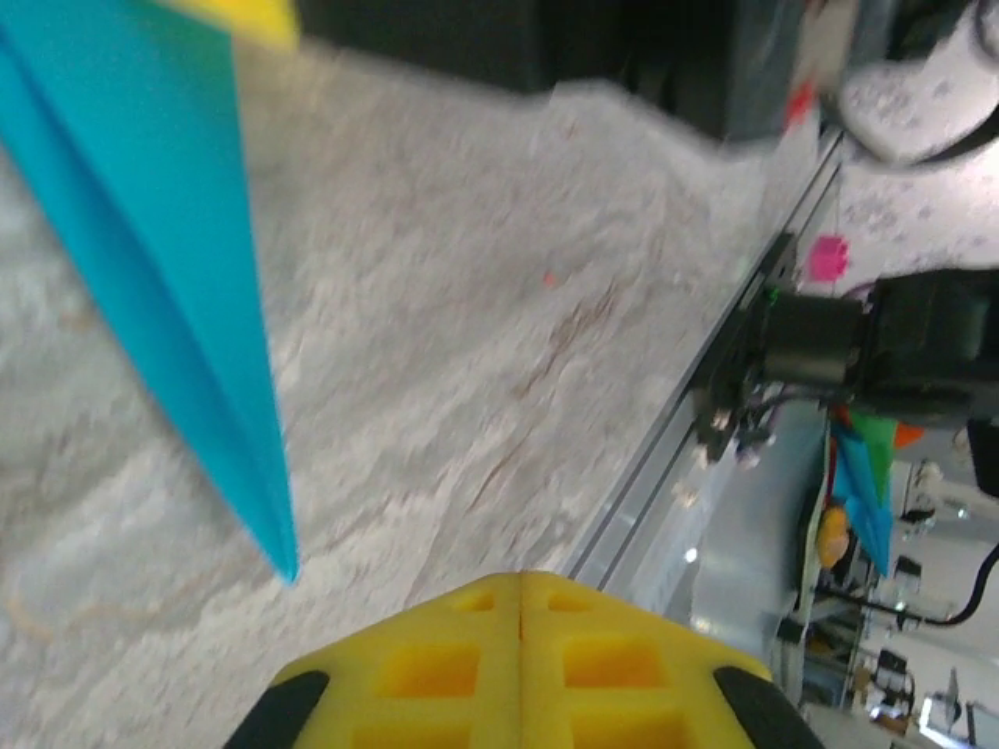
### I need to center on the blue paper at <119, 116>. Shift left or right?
left

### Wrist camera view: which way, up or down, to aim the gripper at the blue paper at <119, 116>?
up

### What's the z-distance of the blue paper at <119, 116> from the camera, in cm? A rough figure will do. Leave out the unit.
9

